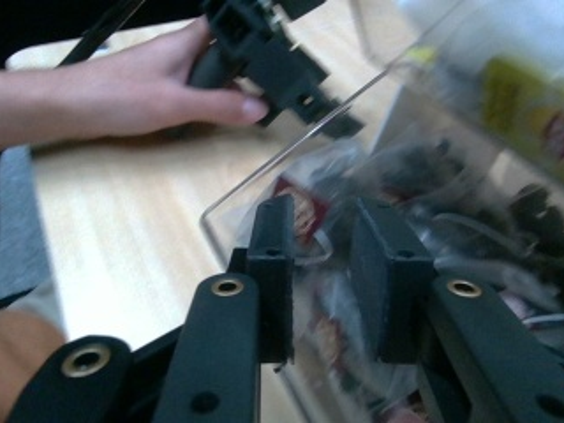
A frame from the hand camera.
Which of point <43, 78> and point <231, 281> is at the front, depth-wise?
point <231, 281>
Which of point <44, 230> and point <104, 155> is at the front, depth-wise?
point <44, 230>
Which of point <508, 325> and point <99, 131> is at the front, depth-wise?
point <508, 325>
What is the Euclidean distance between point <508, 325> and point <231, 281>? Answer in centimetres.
4.8 cm
